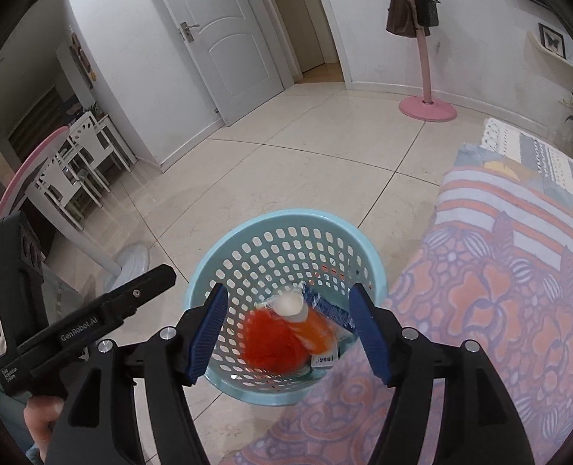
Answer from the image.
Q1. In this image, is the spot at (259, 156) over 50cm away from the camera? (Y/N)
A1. Y

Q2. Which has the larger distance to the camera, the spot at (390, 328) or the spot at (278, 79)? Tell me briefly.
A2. The spot at (278, 79) is the farther one.

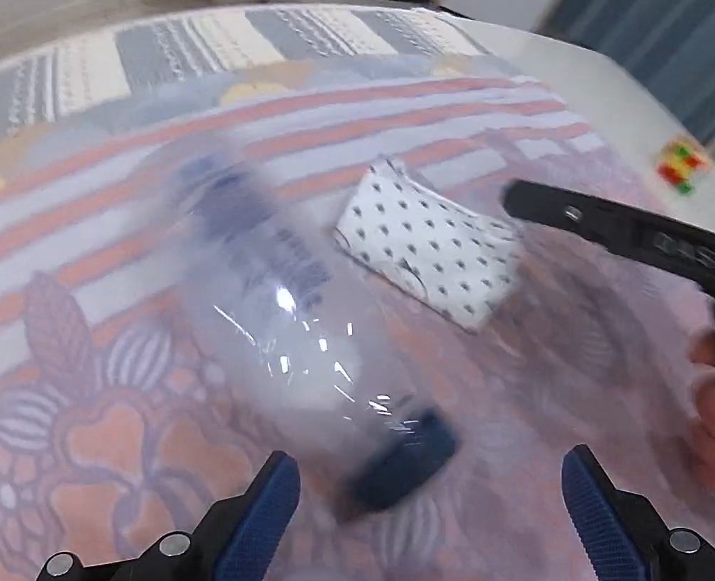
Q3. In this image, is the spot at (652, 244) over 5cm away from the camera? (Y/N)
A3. Y

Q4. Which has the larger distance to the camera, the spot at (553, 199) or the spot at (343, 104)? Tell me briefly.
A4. The spot at (343, 104) is the farther one.

